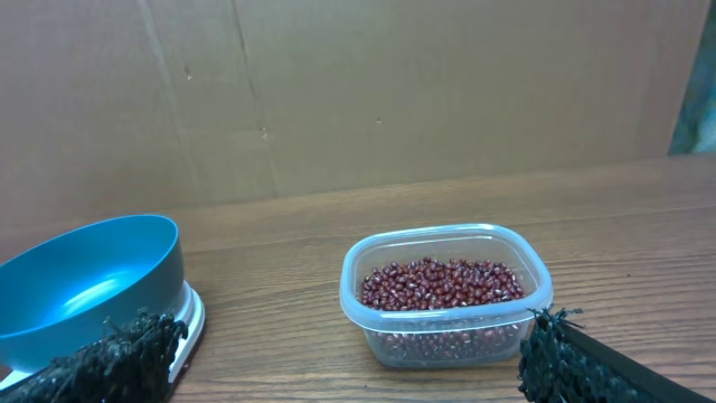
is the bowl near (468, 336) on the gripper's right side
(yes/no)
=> Yes.
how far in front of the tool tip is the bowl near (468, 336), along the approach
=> ~12.0cm.
